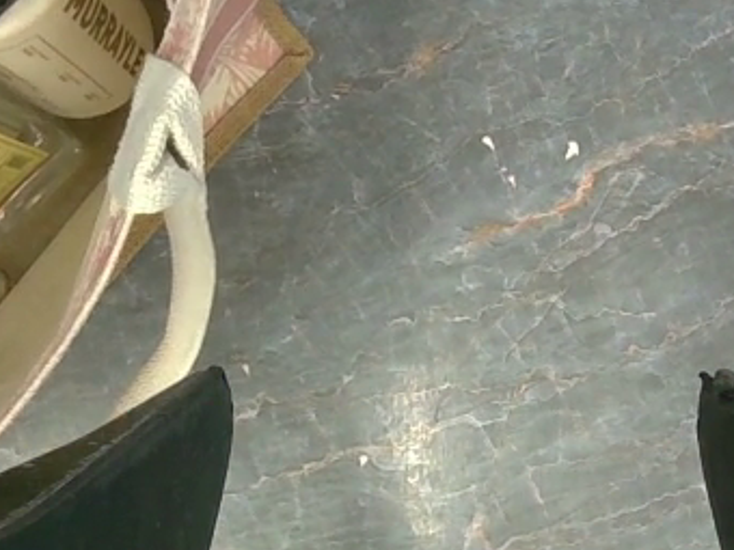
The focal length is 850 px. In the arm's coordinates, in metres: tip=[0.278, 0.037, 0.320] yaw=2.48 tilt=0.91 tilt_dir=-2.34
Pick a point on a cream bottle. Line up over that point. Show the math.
Cream bottle: pixel (68, 48)
Going straight down, the gripper lands at: (385, 343)
Offset right in the image ~ -0.121 m
Offset up in the image ~ 0.113 m
Image right, in the arm's axes = (cos(yaw), sin(yaw)) = (cos(2.48), sin(2.48)) = (-0.789, 0.614)
Image up, in the arm's axes = (-sin(yaw), cos(yaw)) = (-0.614, -0.789)
Move = offset right * image right + offset up * image up = -0.121 * (-0.789, 0.614) + 0.113 * (-0.614, -0.789) = (0.026, -0.163) m
Goal = tip + move = (0.278, 0.037) + (0.026, -0.163) = (0.304, -0.126) m
Distance to move = sqrt(0.026**2 + (-0.163)**2) = 0.165 m
Lined up to begin with (within 0.02 m)? 0.165 >= 0.02, so no
